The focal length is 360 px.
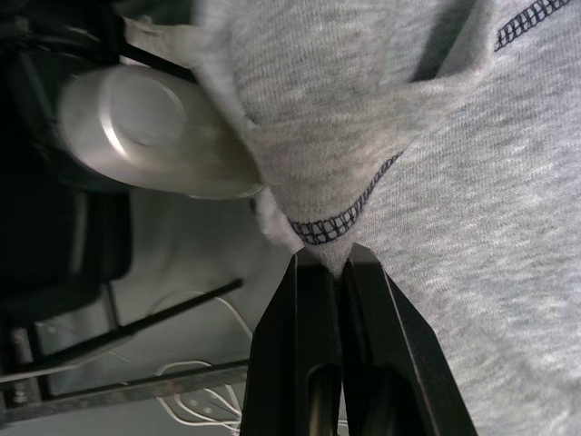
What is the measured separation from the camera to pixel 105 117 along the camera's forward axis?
9.44 inches

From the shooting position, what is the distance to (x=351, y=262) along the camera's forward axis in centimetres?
7.6

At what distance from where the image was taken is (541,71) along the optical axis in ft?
0.365

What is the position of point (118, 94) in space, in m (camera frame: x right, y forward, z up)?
(-0.115, 0.245, 0.085)

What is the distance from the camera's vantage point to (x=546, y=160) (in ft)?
0.365

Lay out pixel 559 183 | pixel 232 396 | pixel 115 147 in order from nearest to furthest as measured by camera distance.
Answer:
pixel 559 183
pixel 115 147
pixel 232 396

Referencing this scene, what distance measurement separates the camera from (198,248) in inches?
33.90

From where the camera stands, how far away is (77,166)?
10.36 inches

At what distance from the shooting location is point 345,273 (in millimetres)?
75

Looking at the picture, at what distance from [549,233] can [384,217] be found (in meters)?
0.057

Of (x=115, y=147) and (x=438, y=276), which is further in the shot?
(x=115, y=147)

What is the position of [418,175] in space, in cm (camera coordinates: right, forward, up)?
(4.4, 11.8, 1.4)

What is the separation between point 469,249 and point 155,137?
0.227 metres

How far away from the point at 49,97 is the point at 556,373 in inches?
12.52

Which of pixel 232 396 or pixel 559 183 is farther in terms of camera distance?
pixel 232 396

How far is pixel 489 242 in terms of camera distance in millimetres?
114

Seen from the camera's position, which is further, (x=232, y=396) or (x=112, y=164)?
(x=232, y=396)

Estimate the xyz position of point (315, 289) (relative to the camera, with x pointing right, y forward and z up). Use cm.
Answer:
(0.6, 6.8, -1.4)

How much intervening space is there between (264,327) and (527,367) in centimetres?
9.2

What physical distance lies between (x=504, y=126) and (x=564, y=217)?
34 mm

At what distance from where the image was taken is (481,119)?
111 mm

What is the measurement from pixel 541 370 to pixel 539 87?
88 mm

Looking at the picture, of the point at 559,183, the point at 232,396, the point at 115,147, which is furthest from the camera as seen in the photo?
the point at 232,396
